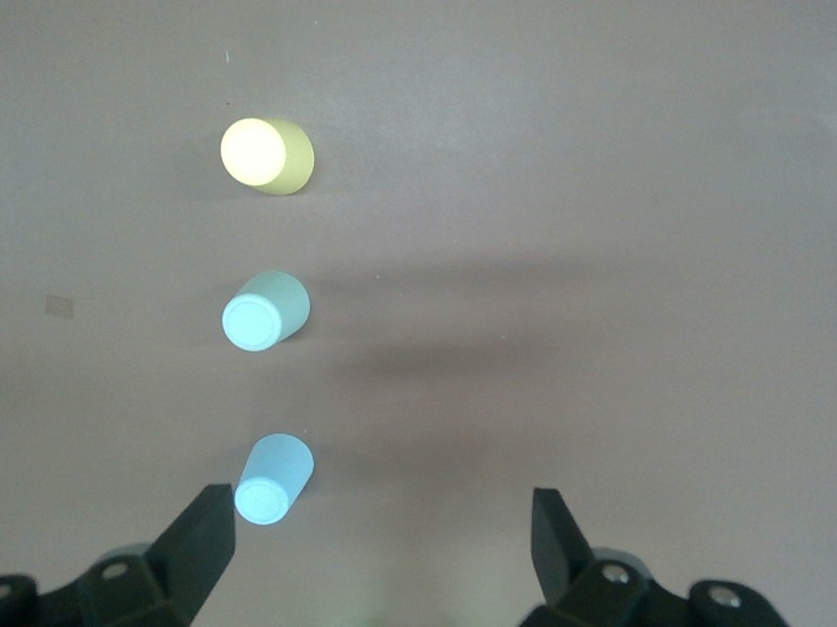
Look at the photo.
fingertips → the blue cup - 397 mm
